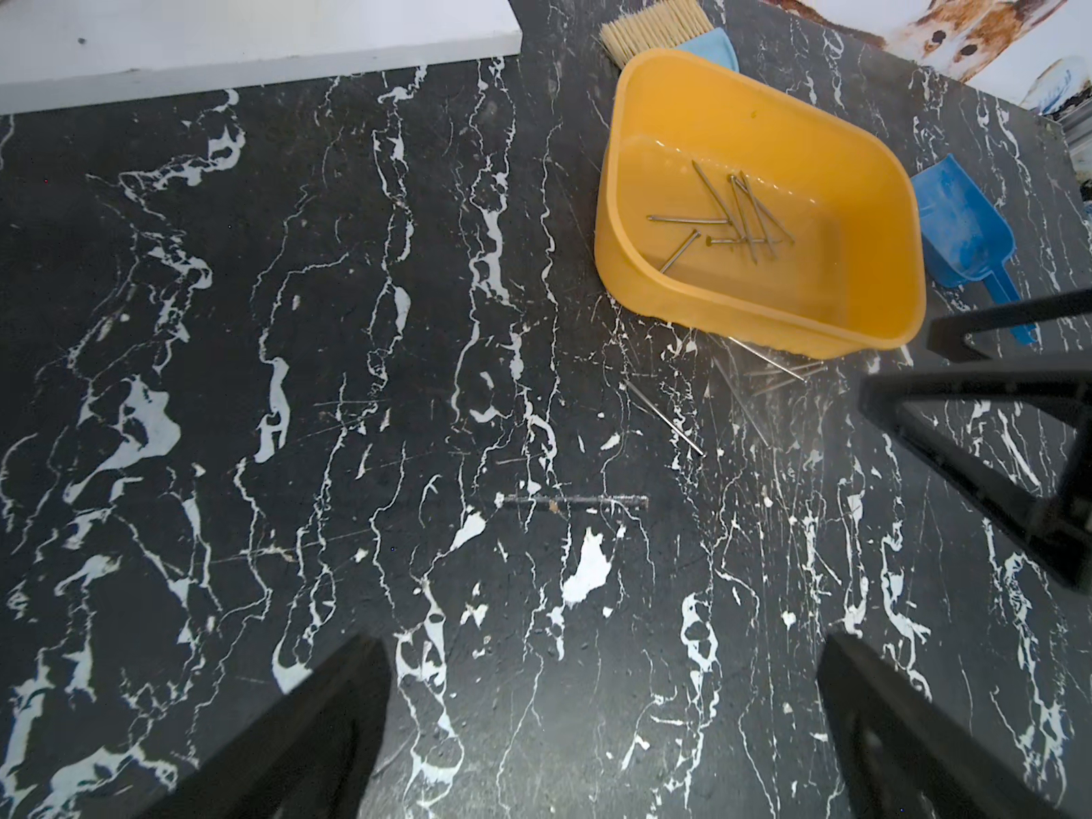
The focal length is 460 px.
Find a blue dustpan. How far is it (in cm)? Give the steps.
Location: (969, 243)
Opposite edges: (955, 159), (974, 281)
Apparent size = √((974 - 955)² + (281 - 159)²) = 123 px
Actual size ≈ 12.5 cm
Depth = focal length · actual size / apparent size = 460 · 12.5 / 123 = 46.7 cm
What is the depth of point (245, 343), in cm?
24.1
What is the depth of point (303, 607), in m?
0.225
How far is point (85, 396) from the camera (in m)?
0.215
